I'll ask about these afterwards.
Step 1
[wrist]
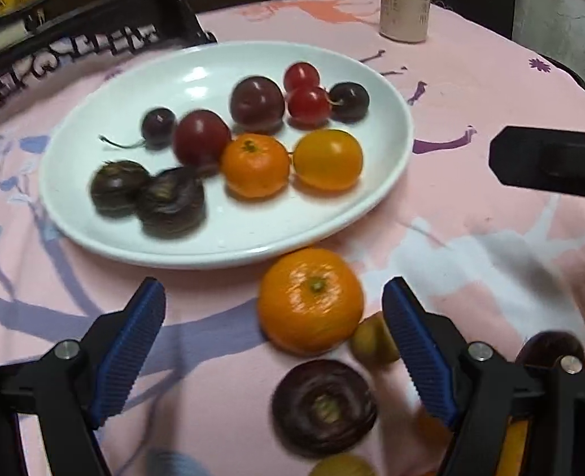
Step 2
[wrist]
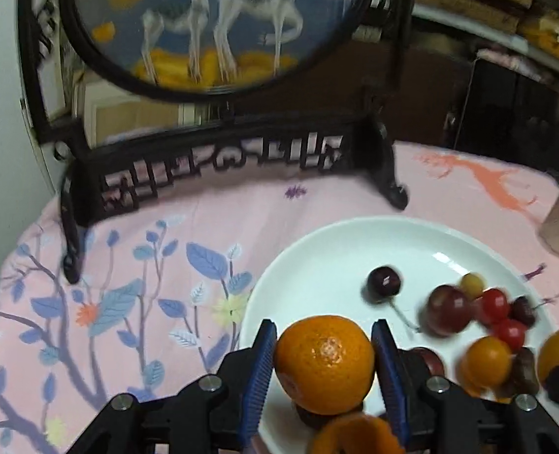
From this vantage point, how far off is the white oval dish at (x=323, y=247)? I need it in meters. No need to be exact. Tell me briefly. Maybe 0.25 m.
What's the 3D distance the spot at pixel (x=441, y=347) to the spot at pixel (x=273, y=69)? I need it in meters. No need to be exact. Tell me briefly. Roughly 0.29 m in a straight line.
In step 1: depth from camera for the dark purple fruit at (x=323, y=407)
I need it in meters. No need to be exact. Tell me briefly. Depth: 0.12 m.
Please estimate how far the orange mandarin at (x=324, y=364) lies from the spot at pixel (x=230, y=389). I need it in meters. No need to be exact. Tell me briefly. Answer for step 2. About 0.03 m.
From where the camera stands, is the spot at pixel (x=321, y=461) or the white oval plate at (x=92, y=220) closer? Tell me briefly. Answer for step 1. The spot at pixel (x=321, y=461) is closer to the camera.
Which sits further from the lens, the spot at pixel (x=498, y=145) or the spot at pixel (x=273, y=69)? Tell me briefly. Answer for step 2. the spot at pixel (x=498, y=145)
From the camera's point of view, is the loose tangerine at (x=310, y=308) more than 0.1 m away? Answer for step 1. Yes.
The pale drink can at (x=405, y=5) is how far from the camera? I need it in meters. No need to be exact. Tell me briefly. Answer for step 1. 0.33 m or so.
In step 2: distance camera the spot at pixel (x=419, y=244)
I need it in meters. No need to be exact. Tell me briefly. I'd say 0.26 m.
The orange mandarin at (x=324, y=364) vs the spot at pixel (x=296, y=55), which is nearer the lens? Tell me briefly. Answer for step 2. The closer one is the orange mandarin at (x=324, y=364).
